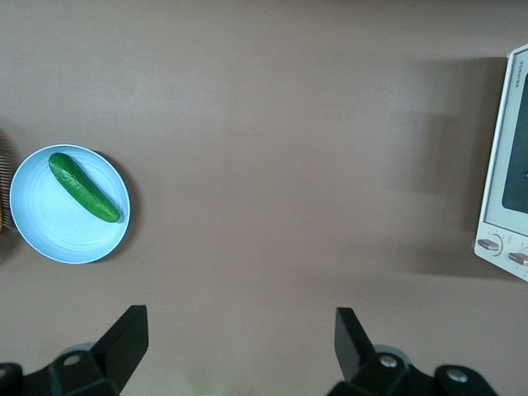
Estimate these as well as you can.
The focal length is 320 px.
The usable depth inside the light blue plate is 1.9 centimetres.
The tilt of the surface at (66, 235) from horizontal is 1 degree.
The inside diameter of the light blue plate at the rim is 21.6 centimetres.
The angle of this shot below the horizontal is 82 degrees.
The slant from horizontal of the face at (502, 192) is 90 degrees.
